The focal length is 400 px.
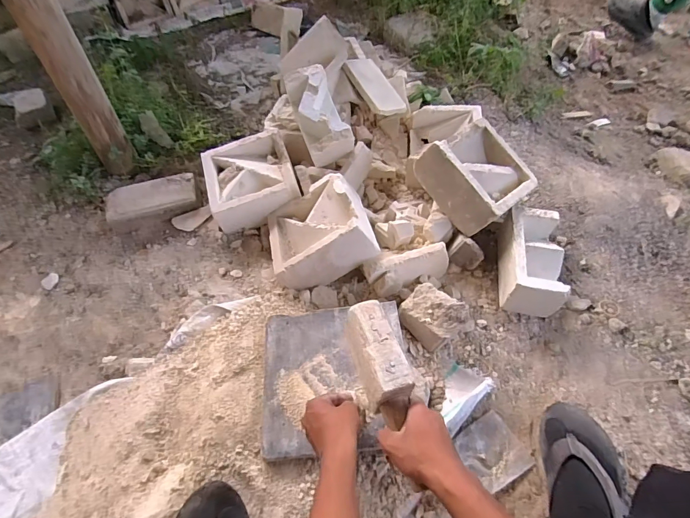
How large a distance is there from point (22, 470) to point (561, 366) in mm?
948

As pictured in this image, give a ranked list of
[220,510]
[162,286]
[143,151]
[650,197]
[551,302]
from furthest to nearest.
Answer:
[143,151] > [650,197] > [162,286] > [551,302] > [220,510]

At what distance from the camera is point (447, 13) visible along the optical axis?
1.41m

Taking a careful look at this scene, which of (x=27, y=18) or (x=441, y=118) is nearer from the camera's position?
(x=27, y=18)

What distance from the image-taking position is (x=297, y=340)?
0.71m

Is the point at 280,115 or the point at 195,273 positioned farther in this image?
the point at 280,115

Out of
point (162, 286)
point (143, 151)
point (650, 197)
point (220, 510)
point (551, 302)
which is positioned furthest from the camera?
point (143, 151)

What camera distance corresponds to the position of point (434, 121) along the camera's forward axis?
1.06 m

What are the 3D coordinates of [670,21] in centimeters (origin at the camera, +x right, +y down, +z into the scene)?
(158.1, -115.4, 192.3)

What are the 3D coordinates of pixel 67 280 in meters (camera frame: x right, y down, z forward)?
(-0.630, 0.048, 0.897)

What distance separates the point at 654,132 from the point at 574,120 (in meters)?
0.29

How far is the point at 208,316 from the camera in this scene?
787mm

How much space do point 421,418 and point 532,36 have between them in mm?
1860

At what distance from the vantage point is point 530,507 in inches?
23.86

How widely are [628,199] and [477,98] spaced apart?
19.75 inches

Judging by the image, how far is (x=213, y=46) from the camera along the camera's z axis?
1520 millimetres

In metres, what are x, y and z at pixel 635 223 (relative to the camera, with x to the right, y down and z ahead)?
(0.679, -0.082, 0.925)

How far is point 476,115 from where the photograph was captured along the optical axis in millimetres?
1034

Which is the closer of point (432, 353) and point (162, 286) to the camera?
point (432, 353)

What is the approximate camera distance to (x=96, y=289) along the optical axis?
88.1cm

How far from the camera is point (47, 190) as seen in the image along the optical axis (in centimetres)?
108.7

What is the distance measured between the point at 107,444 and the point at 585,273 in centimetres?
96.3

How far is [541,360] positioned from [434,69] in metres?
0.98
